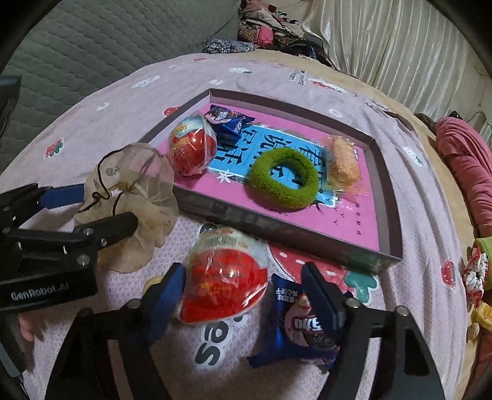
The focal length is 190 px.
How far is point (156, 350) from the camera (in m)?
0.097
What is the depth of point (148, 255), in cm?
13.2
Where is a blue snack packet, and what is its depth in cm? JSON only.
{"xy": [228, 122], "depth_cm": 21.8}
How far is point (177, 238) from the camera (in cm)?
15.8
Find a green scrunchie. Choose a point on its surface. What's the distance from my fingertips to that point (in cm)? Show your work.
Where the fingertips would meet: at (245, 267), depth ~ 12.9 cm
Green scrunchie: at (287, 198), depth ~ 16.6 cm
Forward = object depth - fingertip depth = 16.6 - 12.9 = 3.7 cm
Right of the fingertips ~ 3.8 cm
Down from the fingertips ~ -5.2 cm
Straight-line distance = sqrt(forward**2 + right**2 + down**2) = sqrt(3.7**2 + 3.8**2 + (-5.2)**2) = 7.4 cm
